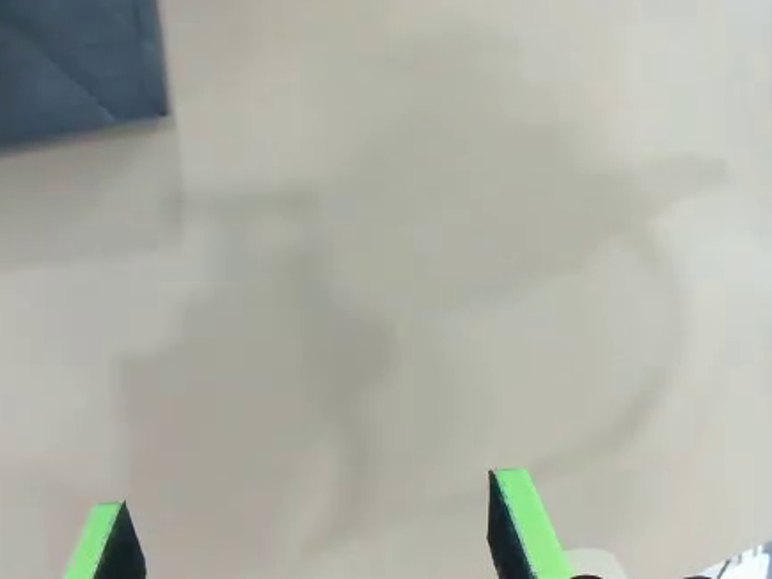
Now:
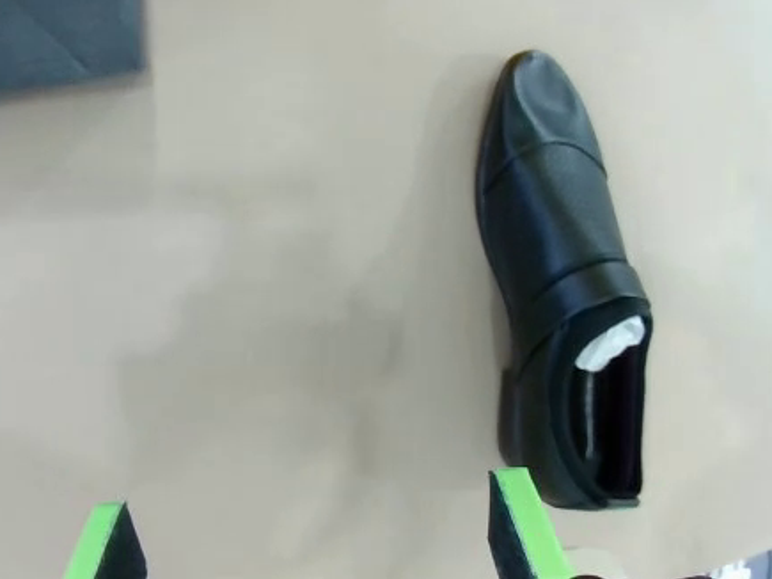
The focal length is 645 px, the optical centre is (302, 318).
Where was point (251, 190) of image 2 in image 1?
[273, 222]
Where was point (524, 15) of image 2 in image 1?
[522, 36]
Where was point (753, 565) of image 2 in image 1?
[771, 550]
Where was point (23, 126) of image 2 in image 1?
[51, 170]
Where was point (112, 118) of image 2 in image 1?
[137, 158]
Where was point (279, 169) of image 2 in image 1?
[299, 200]
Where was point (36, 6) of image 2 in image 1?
[61, 56]
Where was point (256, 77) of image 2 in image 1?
[272, 112]
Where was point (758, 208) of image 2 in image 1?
[755, 205]
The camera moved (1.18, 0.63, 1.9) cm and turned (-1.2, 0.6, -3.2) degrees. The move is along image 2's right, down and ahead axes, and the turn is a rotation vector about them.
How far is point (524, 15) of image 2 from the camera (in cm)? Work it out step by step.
Match in image 1: (522, 36)
Lens distortion: too large to triangulate
Estimated depth ≈ 37.9 cm
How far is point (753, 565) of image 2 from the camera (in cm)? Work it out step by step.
Match in image 1: (771, 550)
Lens distortion: too large to triangulate
Estimated depth ≈ 63.2 cm
